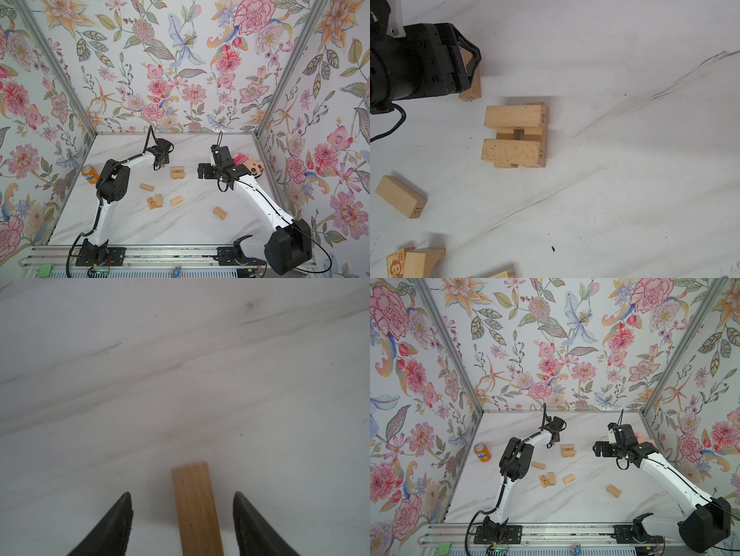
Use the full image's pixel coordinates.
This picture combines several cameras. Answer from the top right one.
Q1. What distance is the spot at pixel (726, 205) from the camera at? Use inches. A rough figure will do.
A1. 8 inches

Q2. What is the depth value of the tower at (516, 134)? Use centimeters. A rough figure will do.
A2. 32 centimeters

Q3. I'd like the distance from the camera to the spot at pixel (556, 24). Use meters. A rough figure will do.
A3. 0.35 meters

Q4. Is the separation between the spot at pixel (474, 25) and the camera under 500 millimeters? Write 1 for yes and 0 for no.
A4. 1

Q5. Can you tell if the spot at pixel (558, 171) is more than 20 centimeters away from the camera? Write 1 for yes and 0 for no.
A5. 1

